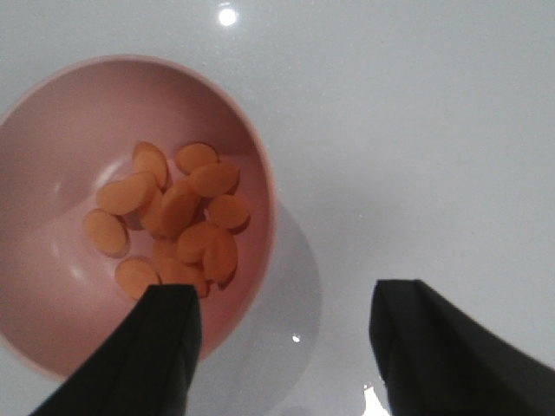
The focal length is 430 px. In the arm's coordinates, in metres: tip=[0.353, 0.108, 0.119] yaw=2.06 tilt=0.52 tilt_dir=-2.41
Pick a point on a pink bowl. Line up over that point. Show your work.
Pink bowl: pixel (70, 136)
Where the gripper would land: (313, 288)
Offset right in the image ≈ -0.107 m
Offset up in the image ≈ 0.074 m
Image right, in the arm's axes = (cos(yaw), sin(yaw)) = (cos(2.06), sin(2.06)) = (-0.470, 0.883)
Image up, in the arm's axes = (-sin(yaw), cos(yaw)) = (-0.883, -0.470)
Move = offset right · image right + offset up · image up = -0.107 · (-0.470, 0.883) + 0.074 · (-0.883, -0.470) = (-0.015, -0.129) m
Goal = tip + move = (0.353, 0.108) + (-0.015, -0.129) = (0.338, -0.021) m
Distance to move = √((-0.015)² + (-0.129)²) = 0.130 m
Lined up before moving (within 0.02 m)? 0.130 ≥ 0.02, so no
